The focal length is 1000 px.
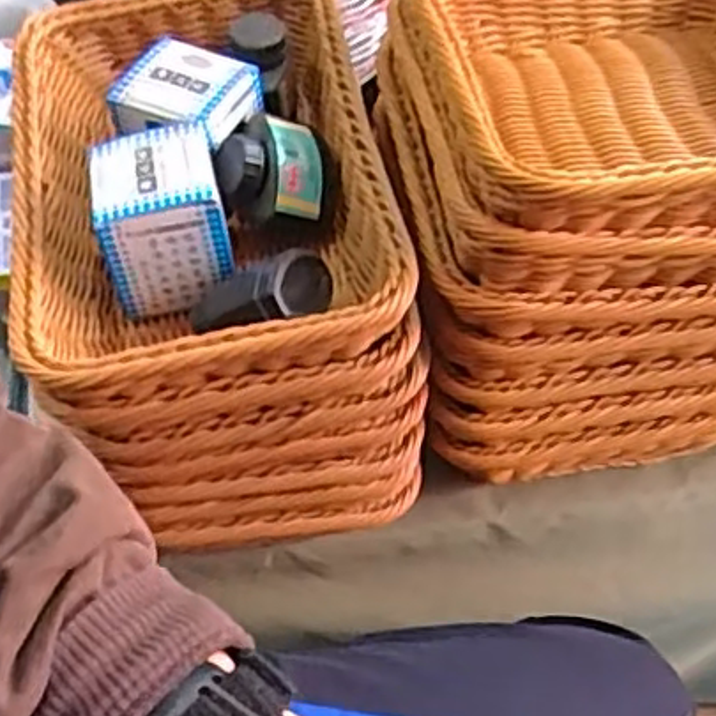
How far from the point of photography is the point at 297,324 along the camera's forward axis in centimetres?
43.8

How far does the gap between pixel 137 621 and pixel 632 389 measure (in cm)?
34.5

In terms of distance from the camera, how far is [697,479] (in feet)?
2.144

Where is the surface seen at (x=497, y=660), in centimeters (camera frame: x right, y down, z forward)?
(7.0, 15.2, 49.1)

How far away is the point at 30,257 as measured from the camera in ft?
1.595

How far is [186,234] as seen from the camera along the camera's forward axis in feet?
1.569

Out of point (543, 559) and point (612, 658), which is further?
point (543, 559)

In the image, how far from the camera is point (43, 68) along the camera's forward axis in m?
0.595

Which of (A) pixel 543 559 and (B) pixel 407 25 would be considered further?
(A) pixel 543 559

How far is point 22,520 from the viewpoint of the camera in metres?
0.295

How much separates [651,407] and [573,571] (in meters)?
0.153

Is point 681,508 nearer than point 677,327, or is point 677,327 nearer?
point 677,327

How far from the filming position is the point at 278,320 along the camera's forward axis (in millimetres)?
439

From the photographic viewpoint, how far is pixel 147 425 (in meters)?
0.480

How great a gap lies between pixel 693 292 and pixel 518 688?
0.215m

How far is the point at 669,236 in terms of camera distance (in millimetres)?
455

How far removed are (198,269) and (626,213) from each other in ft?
0.674

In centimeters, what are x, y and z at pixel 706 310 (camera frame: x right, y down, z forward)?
(17.9, -2.5, 50.1)

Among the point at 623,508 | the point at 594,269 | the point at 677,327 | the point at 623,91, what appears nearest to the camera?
the point at 594,269

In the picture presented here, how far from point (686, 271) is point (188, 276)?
24.4 centimetres

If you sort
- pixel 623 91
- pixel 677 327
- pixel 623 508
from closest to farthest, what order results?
1. pixel 677 327
2. pixel 623 91
3. pixel 623 508

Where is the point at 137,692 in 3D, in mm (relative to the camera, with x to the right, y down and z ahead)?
(-61, 93, 281)

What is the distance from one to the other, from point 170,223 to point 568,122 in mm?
225
